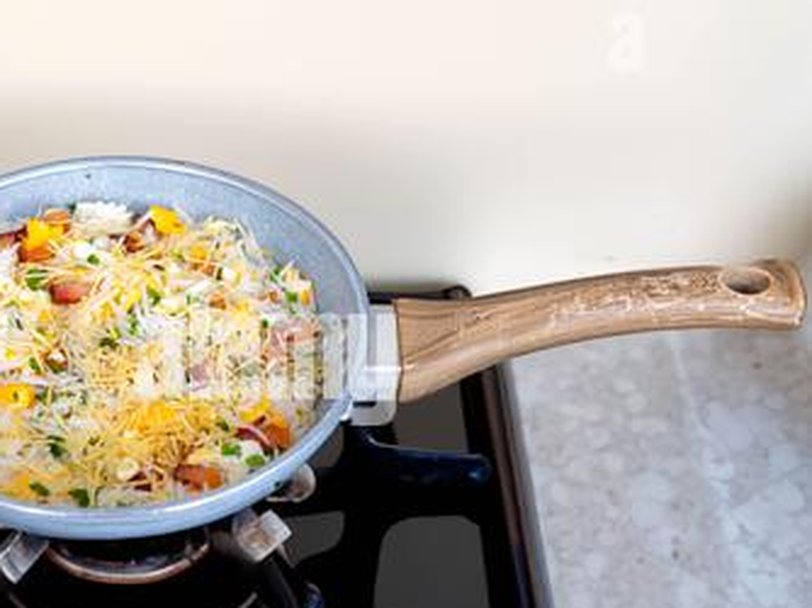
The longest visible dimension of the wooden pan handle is 18.6 cm.
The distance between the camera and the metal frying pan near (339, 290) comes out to 86.1 cm.
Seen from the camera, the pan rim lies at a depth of 75.4 cm.
